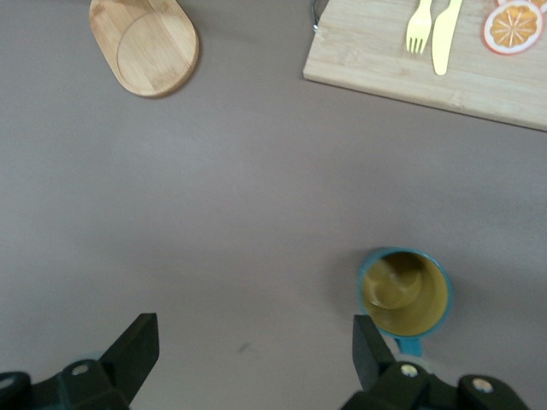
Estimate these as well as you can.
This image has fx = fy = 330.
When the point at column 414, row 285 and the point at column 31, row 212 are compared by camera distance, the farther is the point at column 31, row 212.
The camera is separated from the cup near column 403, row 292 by 38 centimetres.
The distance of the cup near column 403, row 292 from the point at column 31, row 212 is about 55 centimetres.
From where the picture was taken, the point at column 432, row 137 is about 40 centimetres away.
